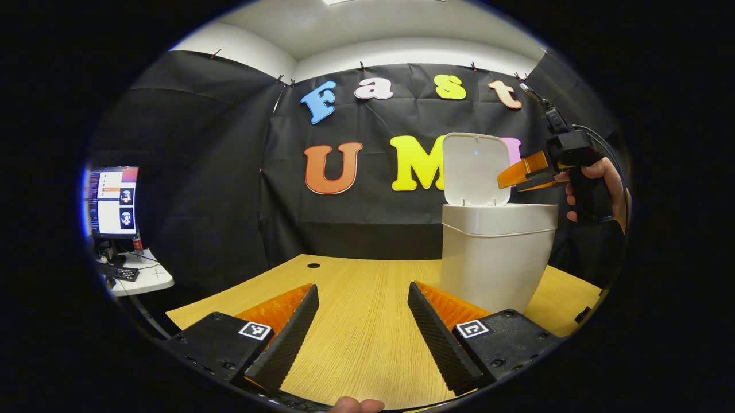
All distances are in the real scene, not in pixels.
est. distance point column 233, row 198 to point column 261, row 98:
0.732m.
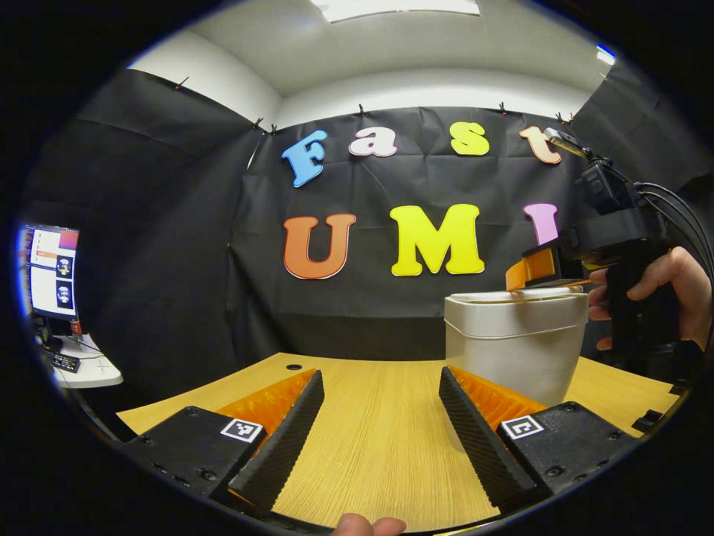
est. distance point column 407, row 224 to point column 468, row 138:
0.584m.
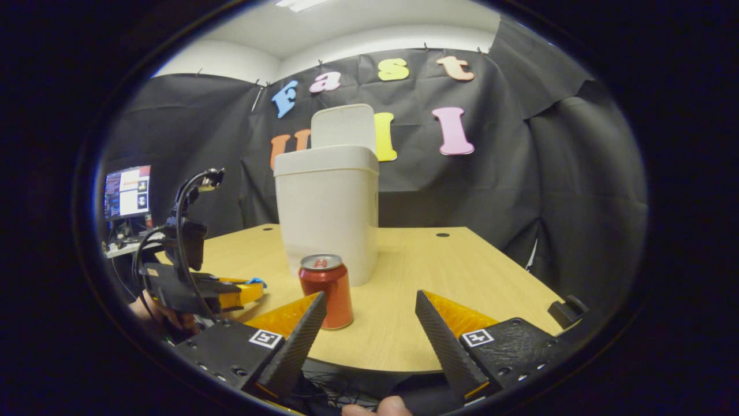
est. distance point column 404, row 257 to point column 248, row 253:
0.509m.
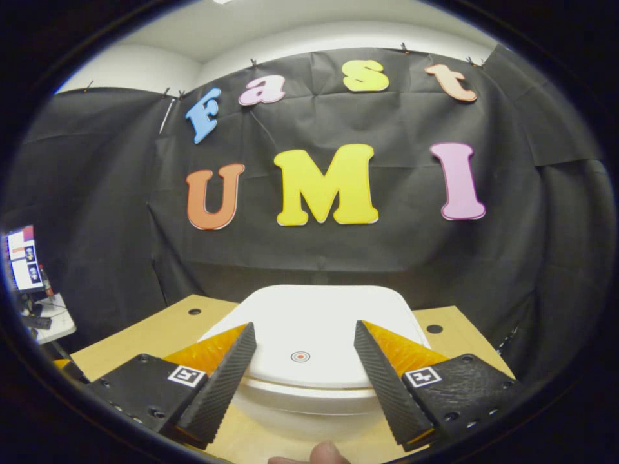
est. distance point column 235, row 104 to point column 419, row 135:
0.818m.
